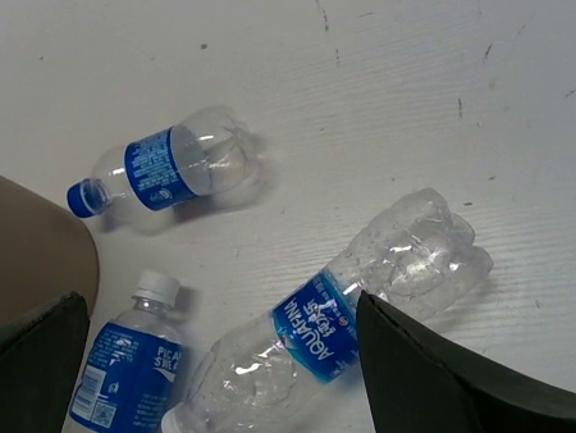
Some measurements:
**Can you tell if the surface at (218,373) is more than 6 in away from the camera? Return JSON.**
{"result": true}

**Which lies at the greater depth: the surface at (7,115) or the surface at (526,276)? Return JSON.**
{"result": "surface at (7,115)"}

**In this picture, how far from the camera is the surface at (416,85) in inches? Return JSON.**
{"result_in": 14.7}

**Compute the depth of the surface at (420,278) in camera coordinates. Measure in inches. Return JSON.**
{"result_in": 11.0}

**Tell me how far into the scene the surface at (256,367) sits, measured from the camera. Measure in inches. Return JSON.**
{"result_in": 11.8}

